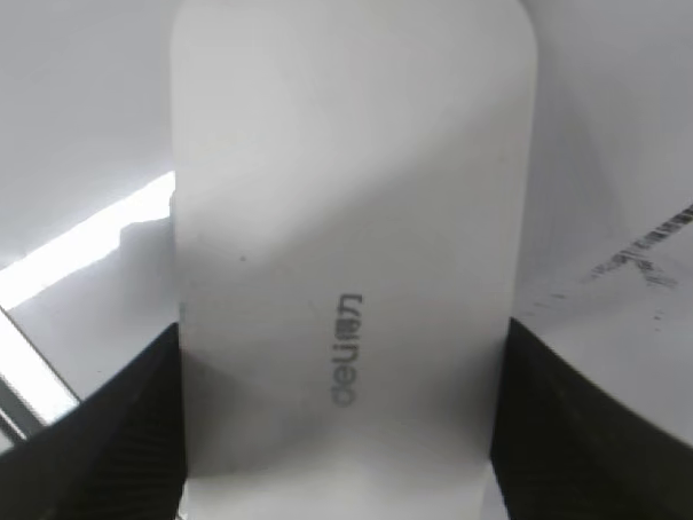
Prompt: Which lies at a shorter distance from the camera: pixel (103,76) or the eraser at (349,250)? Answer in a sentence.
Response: Of pixel (103,76) and the eraser at (349,250), the lower depth value goes to the eraser at (349,250).

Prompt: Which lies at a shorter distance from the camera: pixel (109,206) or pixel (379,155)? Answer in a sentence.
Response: Of pixel (109,206) and pixel (379,155), the lower depth value goes to pixel (379,155).

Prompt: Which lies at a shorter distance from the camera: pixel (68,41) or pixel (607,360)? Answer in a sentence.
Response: Of pixel (68,41) and pixel (607,360), the lower depth value goes to pixel (68,41).

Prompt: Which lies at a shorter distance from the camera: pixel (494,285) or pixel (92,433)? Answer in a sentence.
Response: Of pixel (494,285) and pixel (92,433), the lower depth value goes to pixel (92,433).

